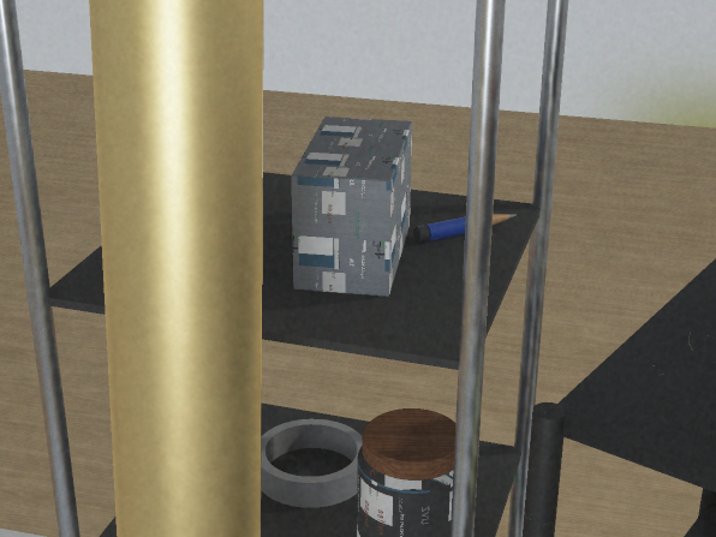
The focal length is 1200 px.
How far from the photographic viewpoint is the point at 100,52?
0.49 m

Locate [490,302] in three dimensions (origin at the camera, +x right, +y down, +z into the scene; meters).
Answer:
(0.087, 0.022, 0.785)

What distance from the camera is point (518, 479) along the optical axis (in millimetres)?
1039

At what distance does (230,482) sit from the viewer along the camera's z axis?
566mm

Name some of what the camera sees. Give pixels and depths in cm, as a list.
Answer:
- marker (449,228): 87.1 cm
- jar (405,505): 81.1 cm
- box (351,206): 76.7 cm

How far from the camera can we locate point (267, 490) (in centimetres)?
96.7

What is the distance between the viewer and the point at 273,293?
2.607 feet

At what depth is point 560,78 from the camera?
88.7 centimetres

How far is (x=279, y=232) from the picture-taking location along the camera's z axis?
0.89 metres

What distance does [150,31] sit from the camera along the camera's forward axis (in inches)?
18.72

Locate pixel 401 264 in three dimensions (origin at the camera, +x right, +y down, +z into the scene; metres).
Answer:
(0.030, -0.002, 0.836)

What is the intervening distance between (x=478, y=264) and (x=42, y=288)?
0.29m
